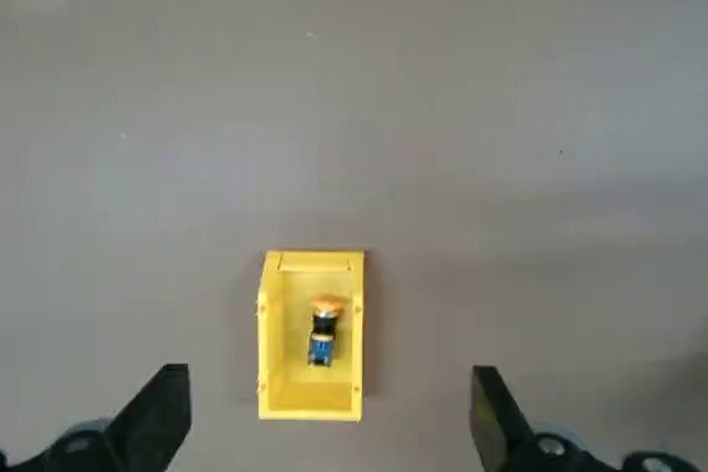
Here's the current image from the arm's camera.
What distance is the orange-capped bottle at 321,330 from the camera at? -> 56.6 centimeters
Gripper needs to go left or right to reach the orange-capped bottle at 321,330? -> left
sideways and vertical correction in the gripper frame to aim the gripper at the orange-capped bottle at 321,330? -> left 4.3 centimeters; down 13.3 centimeters
